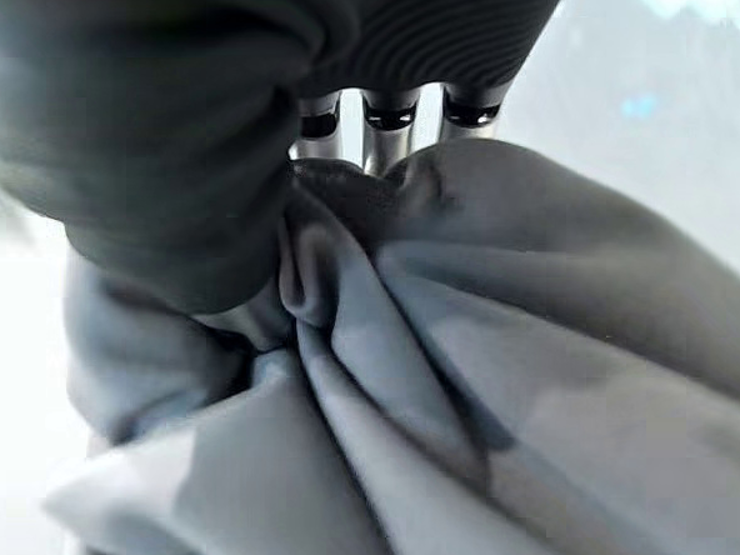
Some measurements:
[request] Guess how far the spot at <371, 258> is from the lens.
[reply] about 8.3 cm
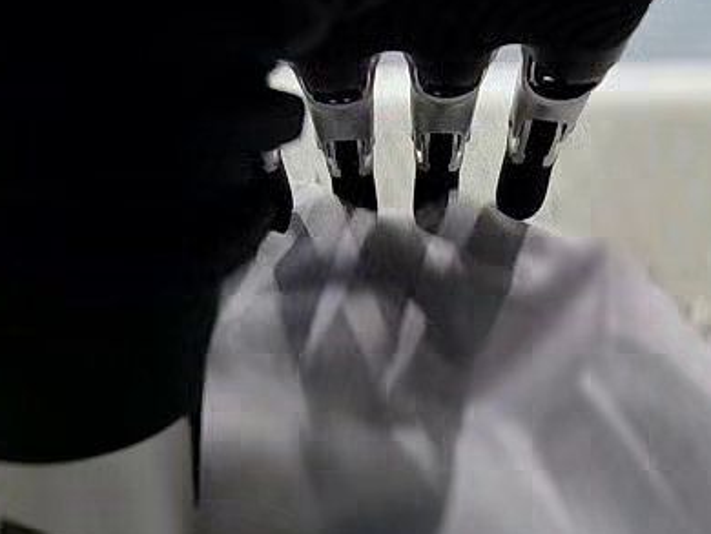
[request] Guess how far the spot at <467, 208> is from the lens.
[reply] about 13.4 cm
